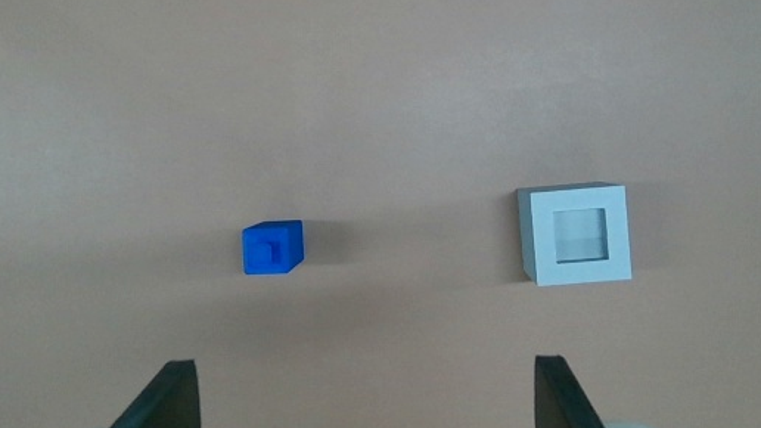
distance left right from fingers to the small bright blue plastic block at (272, 245)?
a. left: 0.127 m
b. right: 0.127 m
a.
Is the gripper going to be short of the small bright blue plastic block at (272, 245) even after moving 0.7 m in the direction it points?
a. No
b. Yes
a.
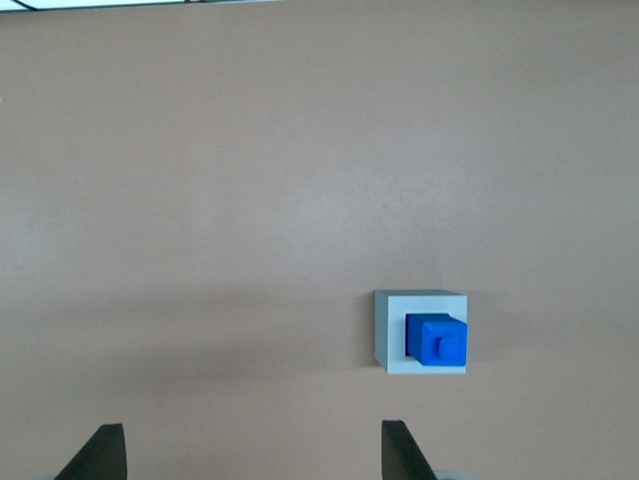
distance left right from fingers to the small bright blue plastic block at (435, 334)?
a. left: 0.163 m
b. right: 0.163 m
b.
Is the gripper going to be short of the small bright blue plastic block at (435, 334) even after moving 0.4 m in the direction it points?
a. Yes
b. No
b.
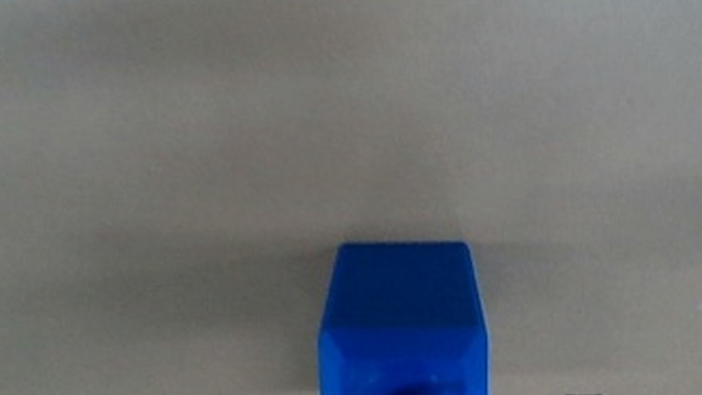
distance left right from fingers to the small bright blue plastic block?
right: 0.016 m
Is the gripper going to be short of the small bright blue plastic block even after moving 0.03 m in the direction it points?
a. Yes
b. No
a.
